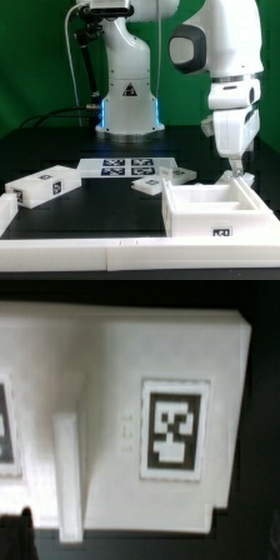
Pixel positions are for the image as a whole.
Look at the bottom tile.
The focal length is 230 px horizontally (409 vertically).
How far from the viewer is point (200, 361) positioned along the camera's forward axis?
0.09 metres

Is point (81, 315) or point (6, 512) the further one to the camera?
point (6, 512)

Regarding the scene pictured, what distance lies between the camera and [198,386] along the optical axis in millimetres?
90

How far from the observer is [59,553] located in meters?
0.13

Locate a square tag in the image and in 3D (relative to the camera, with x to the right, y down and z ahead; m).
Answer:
(173,429), at (0.013, 0.002, 0.095)

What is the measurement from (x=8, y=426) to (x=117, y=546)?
0.07 metres

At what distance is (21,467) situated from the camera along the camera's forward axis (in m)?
0.10

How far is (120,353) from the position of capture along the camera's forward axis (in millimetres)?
86

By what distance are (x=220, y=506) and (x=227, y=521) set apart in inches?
1.02

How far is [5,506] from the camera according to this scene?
0.10 metres

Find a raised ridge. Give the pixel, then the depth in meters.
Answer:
[65, 473], 0.077 meters

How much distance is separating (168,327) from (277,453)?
0.237 feet

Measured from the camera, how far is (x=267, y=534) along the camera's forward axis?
132 millimetres

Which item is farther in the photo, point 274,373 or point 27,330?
point 274,373

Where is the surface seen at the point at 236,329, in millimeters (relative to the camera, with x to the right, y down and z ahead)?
(35, -19, 85)

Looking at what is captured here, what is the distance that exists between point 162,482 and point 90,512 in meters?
0.03

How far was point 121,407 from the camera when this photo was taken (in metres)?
0.09

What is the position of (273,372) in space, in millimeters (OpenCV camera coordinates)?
(60, -12, 105)
